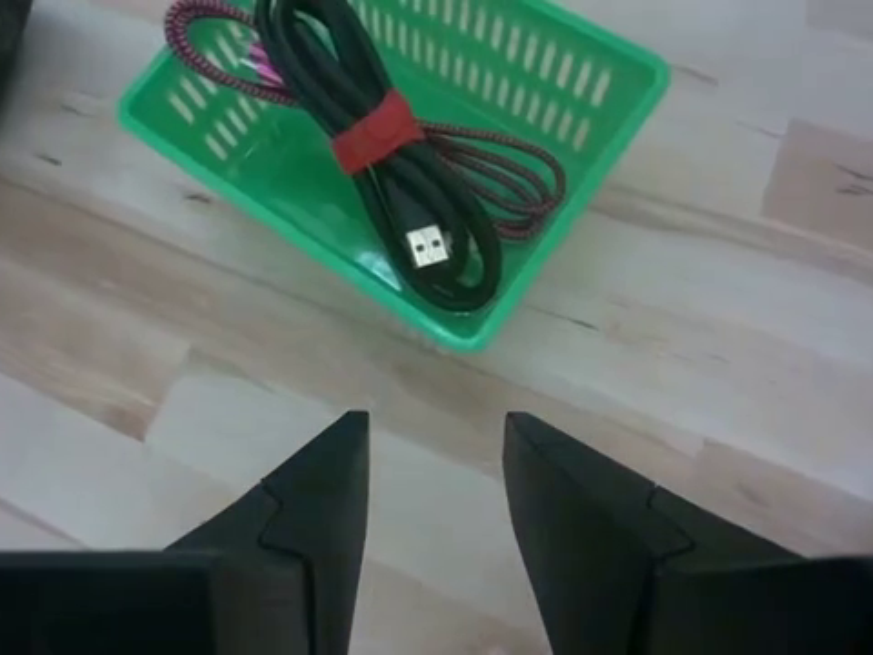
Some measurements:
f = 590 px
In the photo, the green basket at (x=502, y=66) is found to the right of the gripper.
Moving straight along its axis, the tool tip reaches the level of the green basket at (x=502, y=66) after 15 centimetres.
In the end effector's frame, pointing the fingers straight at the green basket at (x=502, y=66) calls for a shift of 3 centimetres right and 7 centimetres up.
